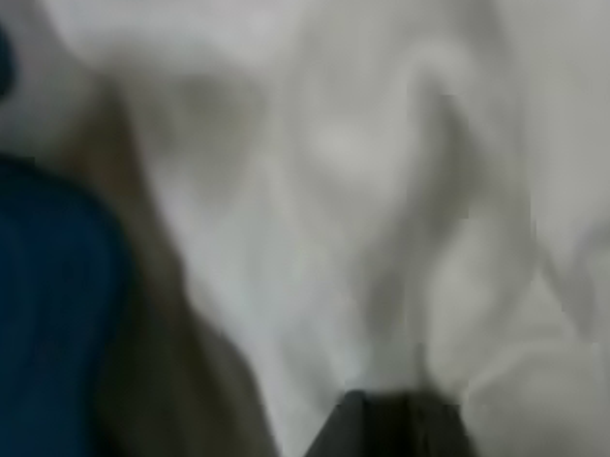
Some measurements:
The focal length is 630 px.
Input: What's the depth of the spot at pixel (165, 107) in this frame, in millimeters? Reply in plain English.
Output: Maybe 134 millimetres.
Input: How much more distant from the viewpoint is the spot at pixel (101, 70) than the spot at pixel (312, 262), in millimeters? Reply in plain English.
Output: 23 millimetres.
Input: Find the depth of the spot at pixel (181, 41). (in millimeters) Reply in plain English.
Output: The camera is 132 millimetres from the spot at pixel (181, 41).
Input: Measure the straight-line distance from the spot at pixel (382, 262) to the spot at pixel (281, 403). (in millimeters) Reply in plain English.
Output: Estimated: 32 millimetres.
